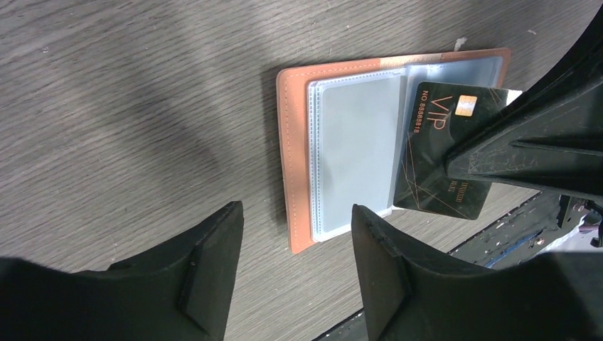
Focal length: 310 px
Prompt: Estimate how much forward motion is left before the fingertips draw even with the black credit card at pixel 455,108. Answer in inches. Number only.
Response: 2.1

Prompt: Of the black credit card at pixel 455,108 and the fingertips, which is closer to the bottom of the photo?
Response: the fingertips

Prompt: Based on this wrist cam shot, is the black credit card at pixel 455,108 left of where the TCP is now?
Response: no

